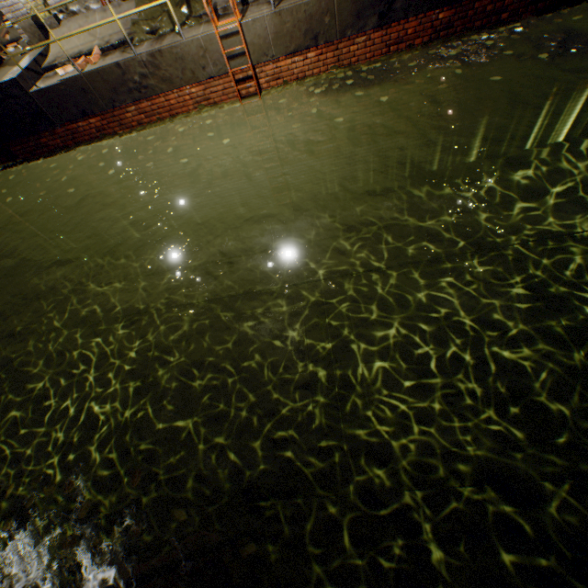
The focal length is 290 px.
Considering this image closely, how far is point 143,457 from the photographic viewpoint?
6820mm

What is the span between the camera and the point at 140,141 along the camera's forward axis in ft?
23.2

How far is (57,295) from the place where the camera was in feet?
32.8

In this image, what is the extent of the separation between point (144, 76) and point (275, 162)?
3229mm

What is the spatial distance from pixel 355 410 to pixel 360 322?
2169 millimetres

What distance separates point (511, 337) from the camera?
6.55 m

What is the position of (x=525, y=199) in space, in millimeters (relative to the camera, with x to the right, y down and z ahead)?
(6140, -2502, 7812)

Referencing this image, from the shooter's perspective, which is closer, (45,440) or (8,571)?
(8,571)

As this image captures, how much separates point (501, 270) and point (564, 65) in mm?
4477

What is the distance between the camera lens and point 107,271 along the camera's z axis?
9.83m

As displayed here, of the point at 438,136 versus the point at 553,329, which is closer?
the point at 553,329

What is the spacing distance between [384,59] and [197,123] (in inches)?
166

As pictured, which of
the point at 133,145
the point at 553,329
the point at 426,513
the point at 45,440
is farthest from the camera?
the point at 45,440

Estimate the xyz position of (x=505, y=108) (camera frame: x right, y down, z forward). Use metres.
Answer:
(5.03, -4.40, 6.98)

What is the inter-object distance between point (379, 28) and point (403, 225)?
14.3 ft

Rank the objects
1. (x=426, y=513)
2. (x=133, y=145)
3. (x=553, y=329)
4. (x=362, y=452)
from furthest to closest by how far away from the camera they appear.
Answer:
(x=133, y=145), (x=553, y=329), (x=362, y=452), (x=426, y=513)

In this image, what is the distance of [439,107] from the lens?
686cm

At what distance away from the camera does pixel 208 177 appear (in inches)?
315

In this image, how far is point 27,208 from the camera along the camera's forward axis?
28.4 feet

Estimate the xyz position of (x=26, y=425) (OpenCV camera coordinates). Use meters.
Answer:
(-7.44, 3.66, 8.16)

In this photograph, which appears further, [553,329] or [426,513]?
[553,329]

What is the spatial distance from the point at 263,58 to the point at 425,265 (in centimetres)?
601

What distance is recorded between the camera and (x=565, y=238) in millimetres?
7332
